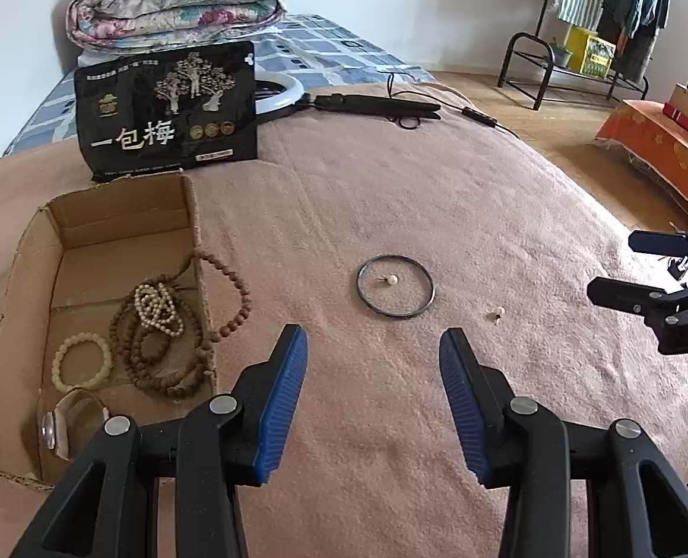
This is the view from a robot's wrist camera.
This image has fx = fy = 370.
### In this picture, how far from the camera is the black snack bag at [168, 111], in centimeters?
37.5 centimeters.

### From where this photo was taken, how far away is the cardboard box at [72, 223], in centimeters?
29.4 centimeters.

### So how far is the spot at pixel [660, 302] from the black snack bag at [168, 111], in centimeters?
49.8 centimeters.

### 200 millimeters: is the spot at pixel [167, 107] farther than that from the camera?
Yes.

